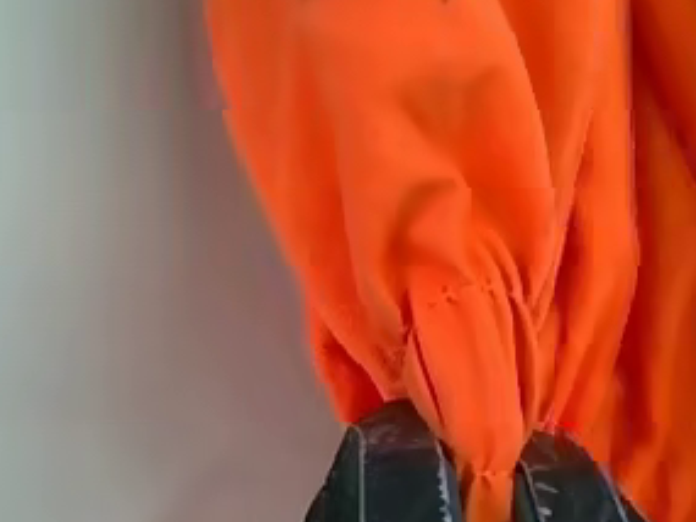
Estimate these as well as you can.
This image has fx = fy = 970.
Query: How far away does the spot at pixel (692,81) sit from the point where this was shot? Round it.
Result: 13 centimeters
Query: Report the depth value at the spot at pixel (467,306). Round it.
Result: 9 centimeters
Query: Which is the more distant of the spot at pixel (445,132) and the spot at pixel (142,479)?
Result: The spot at pixel (142,479)
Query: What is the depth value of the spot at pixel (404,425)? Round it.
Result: 8 centimeters
